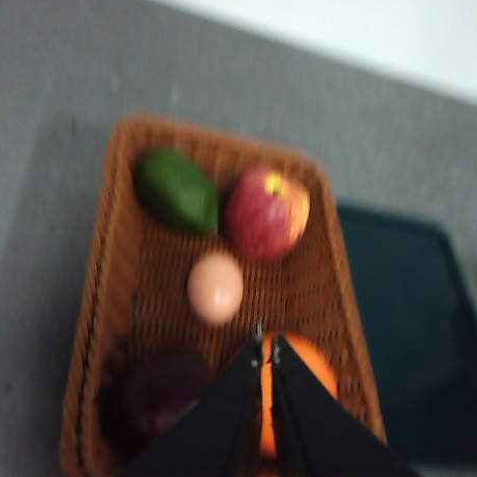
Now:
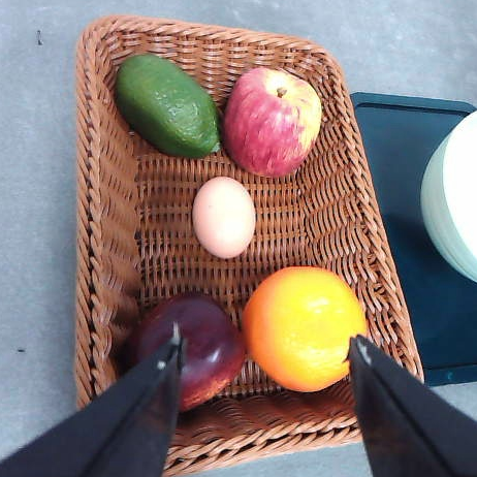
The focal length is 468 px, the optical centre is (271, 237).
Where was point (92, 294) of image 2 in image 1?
[90, 335]
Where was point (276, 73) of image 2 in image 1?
[273, 174]
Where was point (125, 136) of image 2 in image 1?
[137, 211]
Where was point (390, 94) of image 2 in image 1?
[368, 208]
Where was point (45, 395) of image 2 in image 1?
[22, 438]
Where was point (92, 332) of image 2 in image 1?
[86, 368]
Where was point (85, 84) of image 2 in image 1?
[114, 166]
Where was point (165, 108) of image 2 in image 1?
[177, 190]
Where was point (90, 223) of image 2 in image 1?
[99, 275]
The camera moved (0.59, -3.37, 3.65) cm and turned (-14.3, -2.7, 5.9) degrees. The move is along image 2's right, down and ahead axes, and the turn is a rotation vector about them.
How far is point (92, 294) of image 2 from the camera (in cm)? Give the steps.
Match in image 1: (90, 335)
Lens distortion: small
With the camera's turn undone = (90, 335) rotated by (14.3, 2.7, -5.9) degrees = (124, 233)
Parallax in y = 233 - 294 = -61 px
Pixels from centre = 233 - 237 = -4 px
Depth = (focal length * move down - pixels from centre * move ahead) / parallax = (468 * (-3.37) - (-4) * 3.65) / (-61) = (-1577.16 - (-14.6)) / (-61) = -1562.56 / (-61) = 25.6 cm
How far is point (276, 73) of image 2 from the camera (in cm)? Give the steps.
Match in image 1: (273, 174)
Lens distortion: small
With the camera's turn undone = (273, 174) rotated by (14.3, 2.7, -5.9) degrees = (283, 47)
Parallax in y = 47 - 73 = -26 px
Pixels from centre = 47 - 237 = -190 px
Depth = (focal length * move down - pixels from centre * move ahead) / parallax = (468 * (-3.37) - (-190) * 3.65) / (-26) = (-1577.16 - (-693.5)) / (-26) = -883.66 / (-26) = 34.0 cm
